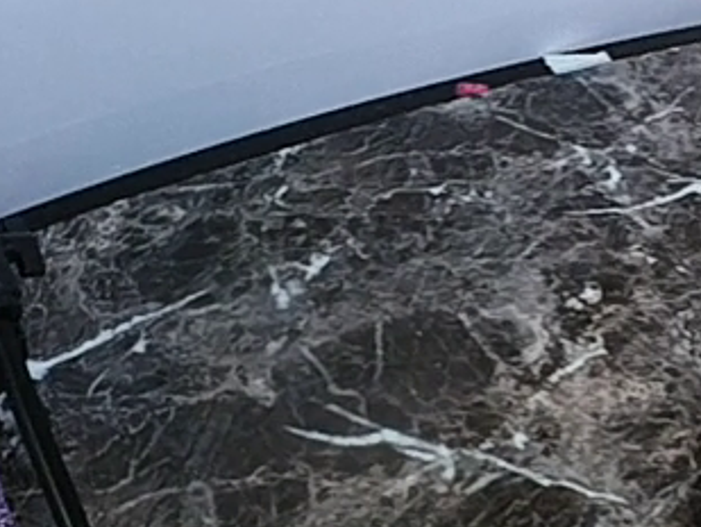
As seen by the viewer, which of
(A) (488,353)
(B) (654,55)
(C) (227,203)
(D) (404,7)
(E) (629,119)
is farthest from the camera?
(B) (654,55)

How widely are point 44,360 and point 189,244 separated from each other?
10.2cm

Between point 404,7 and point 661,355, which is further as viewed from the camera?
point 404,7

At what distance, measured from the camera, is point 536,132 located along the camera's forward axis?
51.6 centimetres

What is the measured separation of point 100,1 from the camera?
0.364 meters

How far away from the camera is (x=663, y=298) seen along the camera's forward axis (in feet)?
1.451

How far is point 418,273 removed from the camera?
427mm

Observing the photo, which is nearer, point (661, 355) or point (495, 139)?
point (661, 355)

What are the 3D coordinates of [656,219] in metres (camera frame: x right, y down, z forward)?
(0.200, -0.031, 0.484)

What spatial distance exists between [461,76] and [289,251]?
0.733ft

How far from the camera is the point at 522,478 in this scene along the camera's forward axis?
35.9 cm

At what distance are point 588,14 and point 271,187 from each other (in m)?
0.314

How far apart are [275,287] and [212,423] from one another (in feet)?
0.279

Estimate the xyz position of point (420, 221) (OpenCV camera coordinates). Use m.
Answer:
(0.041, -0.024, 0.451)

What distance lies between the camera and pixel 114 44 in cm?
38.8

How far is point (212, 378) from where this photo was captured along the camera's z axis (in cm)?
37.0

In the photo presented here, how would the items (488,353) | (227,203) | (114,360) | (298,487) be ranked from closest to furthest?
(298,487) → (114,360) → (488,353) → (227,203)

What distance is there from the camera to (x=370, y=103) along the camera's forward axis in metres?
0.524

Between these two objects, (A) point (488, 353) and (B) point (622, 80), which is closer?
(A) point (488, 353)

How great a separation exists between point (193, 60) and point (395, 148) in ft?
0.450

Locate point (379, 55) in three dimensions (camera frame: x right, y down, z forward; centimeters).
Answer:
(2.0, -13.7, 50.2)

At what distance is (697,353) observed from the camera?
16.57 inches

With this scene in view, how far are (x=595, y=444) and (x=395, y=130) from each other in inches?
9.16
